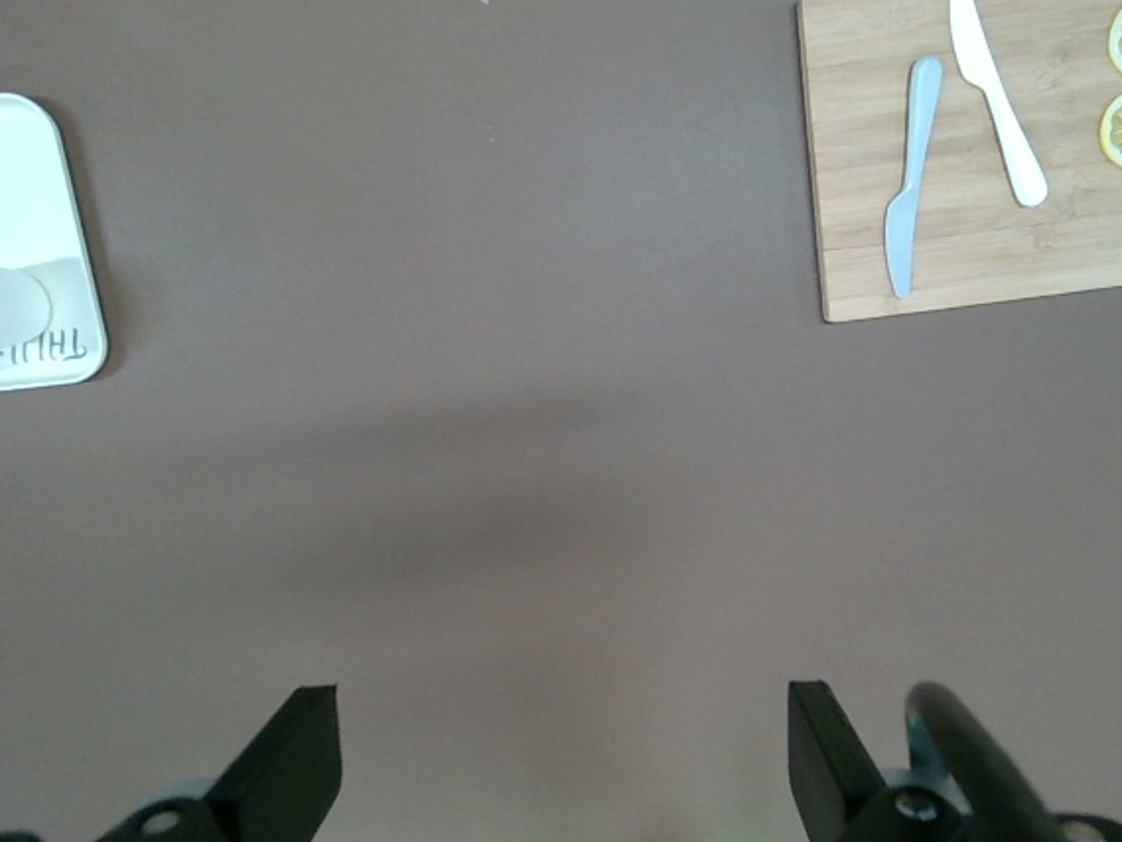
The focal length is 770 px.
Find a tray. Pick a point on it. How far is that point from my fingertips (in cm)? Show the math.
Where the fingertips would meet: at (563, 695), depth ≈ 16.4 cm
Tray: at (26, 180), depth ≈ 58.3 cm
Ahead = object depth − fingertip depth = 58.3 − 16.4 = 41.9 cm
Right of the fingertips ≈ -44.2 cm
Down from the fingertips ≈ -24.2 cm
Total distance = √(ahead² + right² + down²) = √(41.9² + (-44.2)² + (-24.2)²) = 65.5 cm
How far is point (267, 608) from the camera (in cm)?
64.7
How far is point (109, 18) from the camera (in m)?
0.563
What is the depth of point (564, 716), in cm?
66.0
